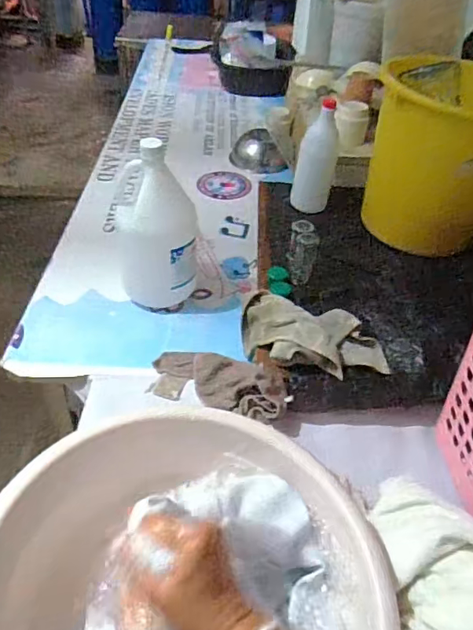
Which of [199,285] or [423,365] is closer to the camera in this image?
[423,365]

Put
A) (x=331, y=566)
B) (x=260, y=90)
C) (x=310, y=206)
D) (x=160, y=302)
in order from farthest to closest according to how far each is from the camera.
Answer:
(x=260, y=90) > (x=310, y=206) > (x=160, y=302) > (x=331, y=566)

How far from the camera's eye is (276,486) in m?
0.604

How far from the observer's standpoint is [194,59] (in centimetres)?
217.9

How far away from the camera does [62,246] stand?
1.172 metres

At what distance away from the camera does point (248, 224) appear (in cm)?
125.9

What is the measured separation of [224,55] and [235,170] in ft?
1.972

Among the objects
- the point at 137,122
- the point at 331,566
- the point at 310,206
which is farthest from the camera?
the point at 137,122

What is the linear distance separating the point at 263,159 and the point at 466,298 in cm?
79.5

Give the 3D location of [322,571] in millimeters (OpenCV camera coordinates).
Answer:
(95, 283, 548)

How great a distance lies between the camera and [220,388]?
0.821 meters

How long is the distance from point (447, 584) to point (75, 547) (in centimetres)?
42.7

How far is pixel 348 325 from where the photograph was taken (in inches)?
33.75

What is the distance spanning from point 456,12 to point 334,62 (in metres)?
0.357

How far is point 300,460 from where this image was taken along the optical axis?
1.944ft

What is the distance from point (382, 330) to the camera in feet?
2.999

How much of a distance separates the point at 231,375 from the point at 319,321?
0.575 ft

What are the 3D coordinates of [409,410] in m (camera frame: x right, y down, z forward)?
(0.285, 0.157, 0.818)

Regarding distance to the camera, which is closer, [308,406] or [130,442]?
[130,442]

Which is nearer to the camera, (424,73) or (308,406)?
(308,406)

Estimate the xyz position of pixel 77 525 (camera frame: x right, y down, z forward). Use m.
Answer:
(-0.197, 0.262, 0.616)

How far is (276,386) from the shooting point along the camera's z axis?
804 millimetres

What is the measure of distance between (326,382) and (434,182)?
456 millimetres
